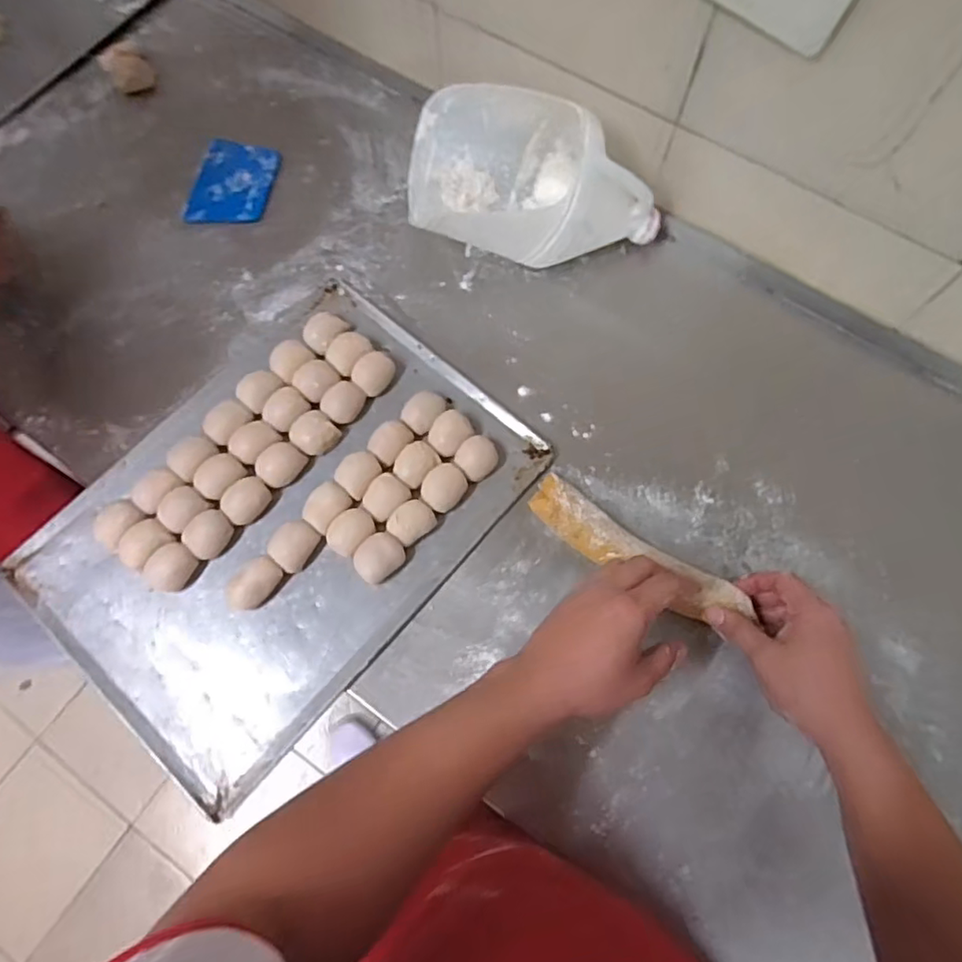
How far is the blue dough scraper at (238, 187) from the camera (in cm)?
74.8
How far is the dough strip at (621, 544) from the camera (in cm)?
57.0
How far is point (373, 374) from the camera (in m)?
0.63
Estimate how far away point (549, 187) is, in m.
0.59
